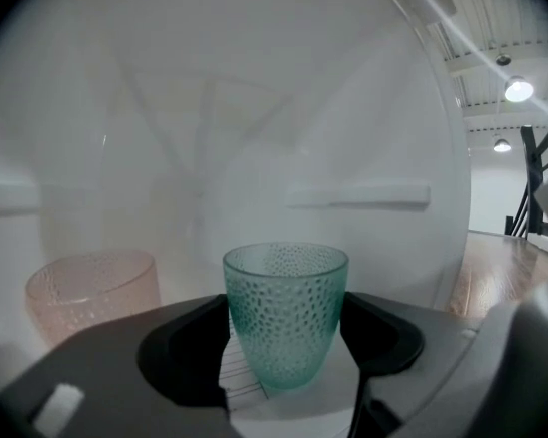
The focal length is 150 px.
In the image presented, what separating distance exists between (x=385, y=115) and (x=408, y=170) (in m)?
0.046

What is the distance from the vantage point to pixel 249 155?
158 millimetres

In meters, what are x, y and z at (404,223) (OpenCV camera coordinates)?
(0.085, 0.002, 0.079)

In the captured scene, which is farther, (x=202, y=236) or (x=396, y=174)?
(x=202, y=236)

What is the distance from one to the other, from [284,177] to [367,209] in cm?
10.4

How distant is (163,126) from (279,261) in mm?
166

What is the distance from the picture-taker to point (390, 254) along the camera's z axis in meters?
0.088

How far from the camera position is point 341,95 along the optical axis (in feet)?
0.360

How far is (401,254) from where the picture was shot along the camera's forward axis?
0.081 m

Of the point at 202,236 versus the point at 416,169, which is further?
the point at 202,236

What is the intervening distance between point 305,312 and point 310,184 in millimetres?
124

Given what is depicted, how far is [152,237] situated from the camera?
0.126 meters

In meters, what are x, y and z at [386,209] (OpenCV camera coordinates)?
(0.078, -0.007, 0.090)

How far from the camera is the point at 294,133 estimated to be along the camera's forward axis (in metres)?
0.167

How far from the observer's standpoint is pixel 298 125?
6.28 inches

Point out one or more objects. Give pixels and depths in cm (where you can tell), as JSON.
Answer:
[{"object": "green cup", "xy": [284, 297], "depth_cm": 5.8}, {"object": "pink cup", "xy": [87, 291]}, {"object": "white cabinet", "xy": [210, 128], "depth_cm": 13.7}]

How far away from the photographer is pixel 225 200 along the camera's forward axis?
0.506 feet
